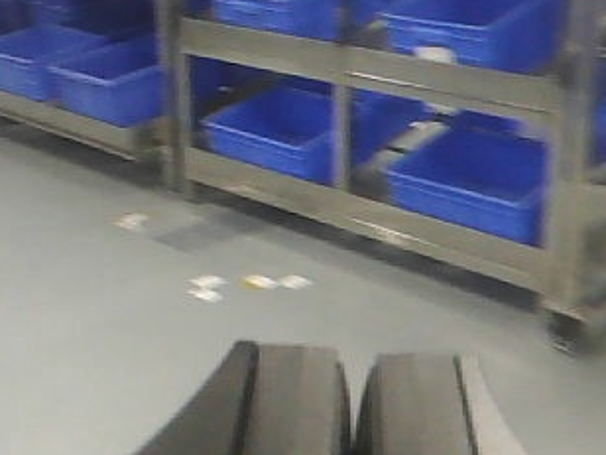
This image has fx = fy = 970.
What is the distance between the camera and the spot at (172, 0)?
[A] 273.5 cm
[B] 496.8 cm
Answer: [A]
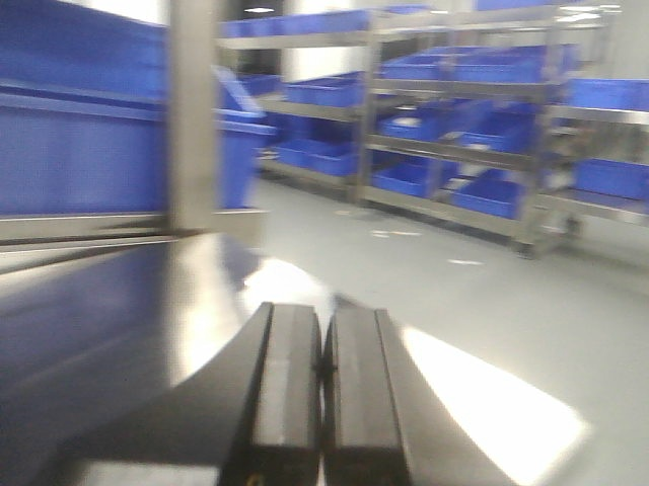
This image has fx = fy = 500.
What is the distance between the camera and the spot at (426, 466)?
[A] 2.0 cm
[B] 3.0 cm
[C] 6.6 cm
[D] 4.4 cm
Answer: [C]
